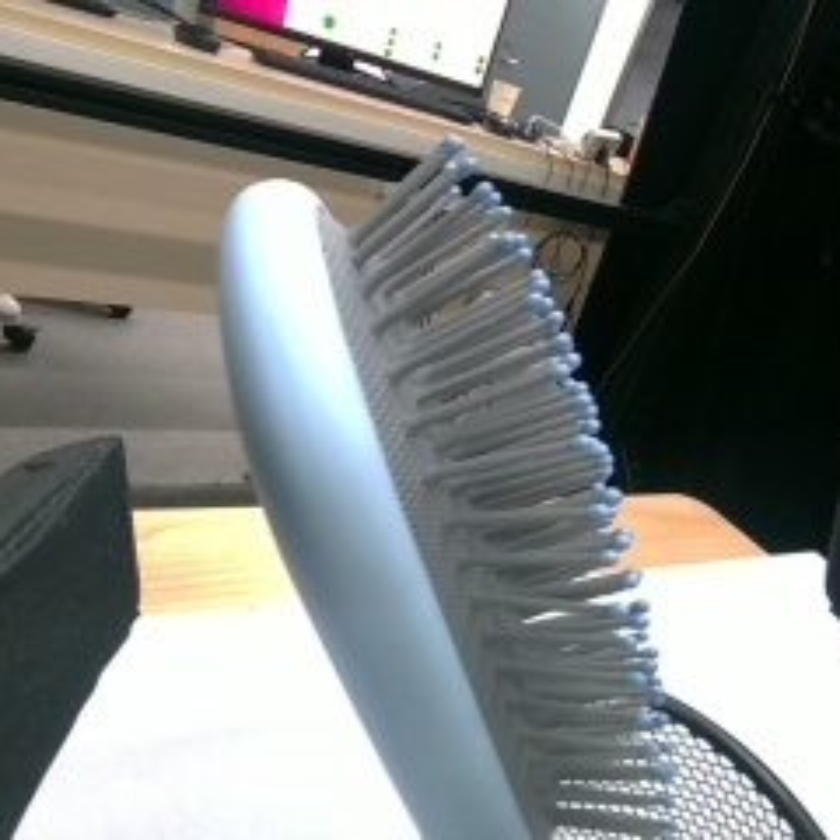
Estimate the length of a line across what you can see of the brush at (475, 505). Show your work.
True span ≈ 3.7 cm
Opposite edges: (289, 561), (611, 466)
Span in the image = √((611 - 289)² + (561 - 466)²) = 336 px
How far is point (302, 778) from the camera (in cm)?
25.1
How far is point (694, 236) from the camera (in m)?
1.257
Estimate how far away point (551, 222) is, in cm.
156.3
